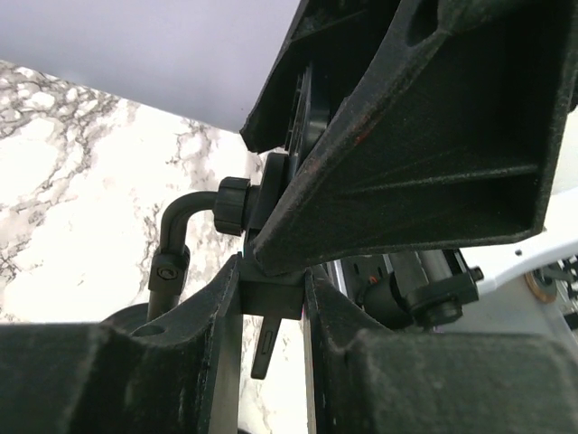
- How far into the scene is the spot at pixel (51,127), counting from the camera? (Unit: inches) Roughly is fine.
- It's 15 inches away.
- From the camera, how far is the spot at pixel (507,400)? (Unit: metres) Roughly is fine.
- Approximately 0.03 metres.
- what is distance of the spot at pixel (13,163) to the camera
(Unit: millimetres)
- The spot at pixel (13,163) sits about 332 millimetres away.
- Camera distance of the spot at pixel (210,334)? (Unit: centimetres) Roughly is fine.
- Close to 8 centimetres.
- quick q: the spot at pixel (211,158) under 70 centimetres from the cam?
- yes
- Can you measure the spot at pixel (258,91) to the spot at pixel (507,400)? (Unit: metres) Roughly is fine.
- That's roughly 0.53 metres.
